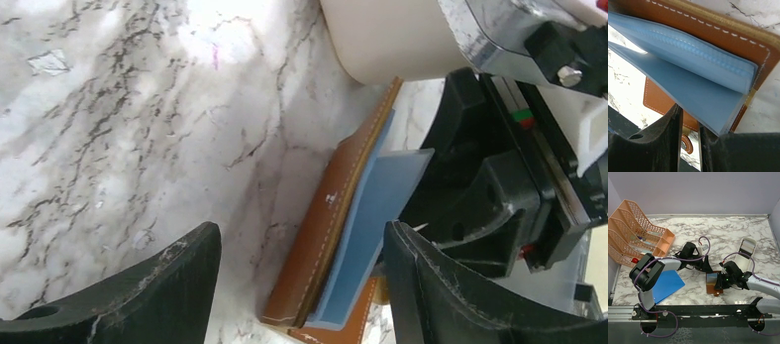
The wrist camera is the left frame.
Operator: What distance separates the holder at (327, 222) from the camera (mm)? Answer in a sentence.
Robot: The camera is separated from the holder at (327, 222) by 194 mm.
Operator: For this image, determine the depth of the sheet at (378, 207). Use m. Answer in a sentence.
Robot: The sheet at (378, 207) appears at a camera distance of 0.196 m.
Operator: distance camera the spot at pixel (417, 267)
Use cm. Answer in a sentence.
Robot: The z-distance from the camera to the spot at pixel (417, 267) is 10.0 cm.
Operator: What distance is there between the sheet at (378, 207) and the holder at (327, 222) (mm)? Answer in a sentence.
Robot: The actual distance between the sheet at (378, 207) and the holder at (327, 222) is close to 25 mm.
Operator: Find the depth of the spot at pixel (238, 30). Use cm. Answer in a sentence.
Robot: From where the picture was taken, the spot at pixel (238, 30) is about 19.9 cm away.
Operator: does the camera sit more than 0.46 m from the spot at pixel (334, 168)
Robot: Nope
